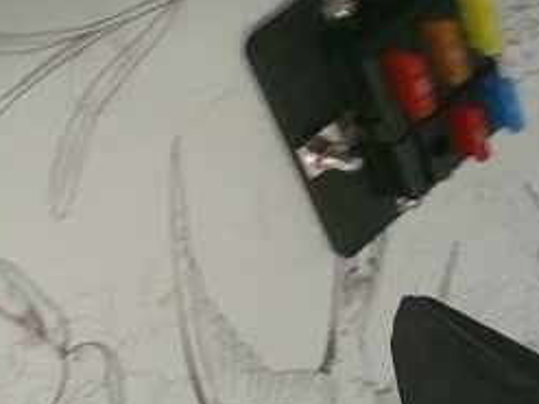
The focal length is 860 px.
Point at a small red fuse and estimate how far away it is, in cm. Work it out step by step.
Pixel: (406, 73)
Edge pixels: (400, 54), (421, 116)
Size in pixels = √((421 − 400)² + (116 − 54)²) = 65 px
Physical size ≈ 1.9 cm
Distance from the camera = focal length × physical size / size in pixels = 860 × 1.9 / 65 = 25.1 cm
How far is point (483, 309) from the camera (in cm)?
33.3
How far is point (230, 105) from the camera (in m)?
0.244
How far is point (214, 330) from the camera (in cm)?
26.9
